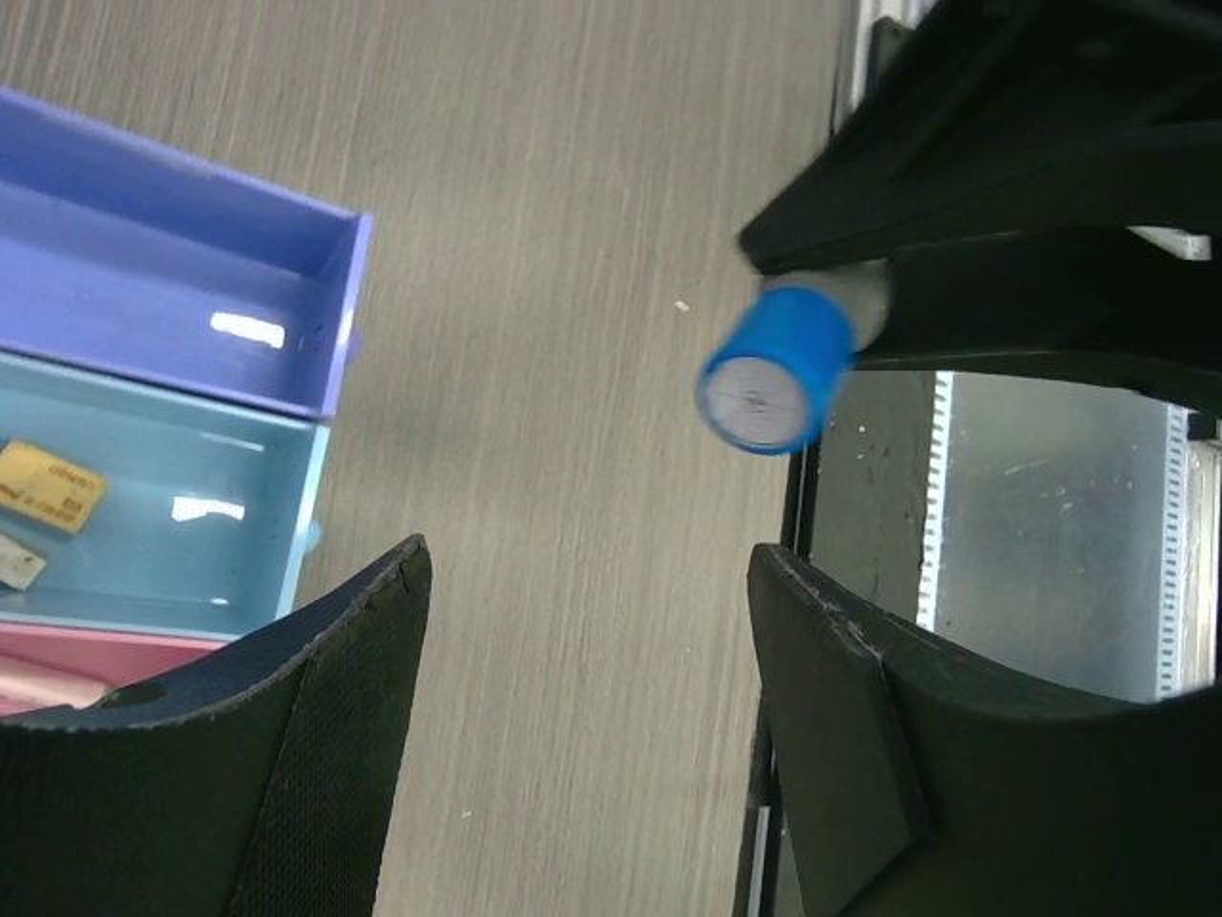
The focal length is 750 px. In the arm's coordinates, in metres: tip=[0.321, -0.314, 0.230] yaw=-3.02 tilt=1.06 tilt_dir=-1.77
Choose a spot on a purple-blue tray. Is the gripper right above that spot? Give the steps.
Purple-blue tray: at (163, 268)
Spot straight below the gripper: (373, 544)
Gap right in the picture: about -0.086 m
Gap up in the picture: about 0.108 m
Picture right, in the arm's axes = (cos(yaw), sin(yaw)) = (cos(-3.02), sin(-3.02)) = (-0.993, -0.121)
Picture up, in the arm's axes = (-sin(yaw), cos(yaw)) = (0.121, -0.993)
Move = gap right * picture right + gap up * picture up = -0.086 * (-0.993, -0.121) + 0.108 * (0.121, -0.993) = (0.098, -0.097) m
Target = tip + move = (0.321, -0.314) + (0.098, -0.097) = (0.419, -0.411) m
Distance to move = sqrt(0.098^2 + (-0.097)^2) = 0.138 m
Lined up (within 0.02 m)? 0.138 >= 0.02, so no
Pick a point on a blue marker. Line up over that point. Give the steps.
Blue marker: at (770, 383)
Spot straight below the gripper: (373, 544)
Gap right in the picture: about 0.031 m
Gap up in the picture: about 0.034 m
Picture right, in the arm's axes = (cos(yaw), sin(yaw)) = (cos(-3.02), sin(-3.02)) = (-0.993, -0.121)
Picture up, in the arm's axes = (-sin(yaw), cos(yaw)) = (0.121, -0.993)
Move = gap right * picture right + gap up * picture up = 0.031 * (-0.993, -0.121) + 0.034 * (0.121, -0.993) = (-0.027, -0.038) m
Target = tip + move = (0.321, -0.314) + (-0.027, -0.038) = (0.294, -0.352) m
Distance to move = sqrt((-0.027)^2 + (-0.038)^2) = 0.047 m
Lined up before moving (within 0.02 m)? 0.047 >= 0.02, so no
